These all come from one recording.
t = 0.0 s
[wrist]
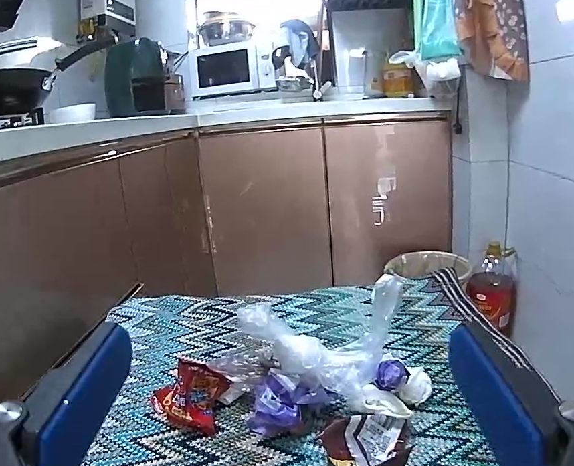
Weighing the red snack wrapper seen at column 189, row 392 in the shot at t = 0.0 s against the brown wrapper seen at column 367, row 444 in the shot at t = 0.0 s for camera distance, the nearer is the brown wrapper.
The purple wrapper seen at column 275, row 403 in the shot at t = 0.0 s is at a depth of 37 centimeters.
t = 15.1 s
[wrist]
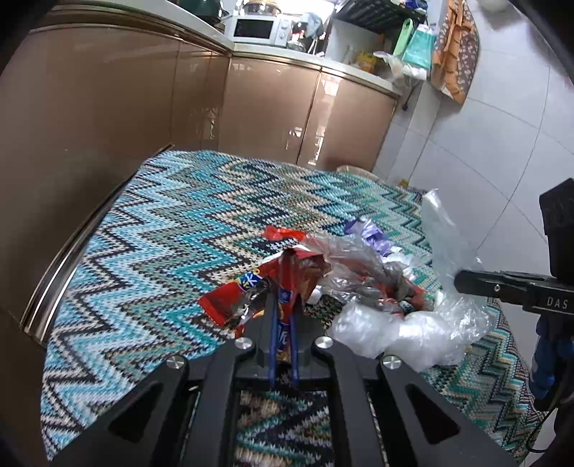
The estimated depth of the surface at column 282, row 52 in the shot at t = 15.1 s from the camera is 77 centimeters.
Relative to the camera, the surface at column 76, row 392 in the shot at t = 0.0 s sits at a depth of 8 centimeters.
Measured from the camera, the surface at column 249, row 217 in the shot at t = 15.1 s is 25 centimeters away.
